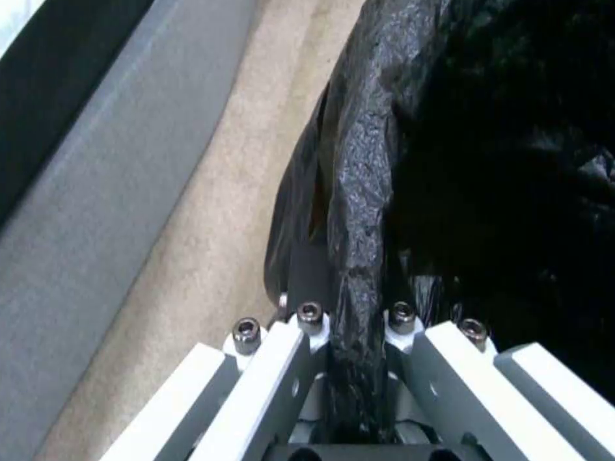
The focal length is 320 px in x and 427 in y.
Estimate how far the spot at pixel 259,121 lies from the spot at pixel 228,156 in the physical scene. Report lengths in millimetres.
80 mm.
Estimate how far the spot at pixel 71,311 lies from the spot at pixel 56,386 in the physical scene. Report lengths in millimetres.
74 mm.
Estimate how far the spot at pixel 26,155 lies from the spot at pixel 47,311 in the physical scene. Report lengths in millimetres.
138 mm.
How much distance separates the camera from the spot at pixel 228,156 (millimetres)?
569 mm.
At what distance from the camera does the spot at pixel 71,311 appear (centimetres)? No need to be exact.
40 cm.
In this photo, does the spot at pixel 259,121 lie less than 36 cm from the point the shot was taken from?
No.
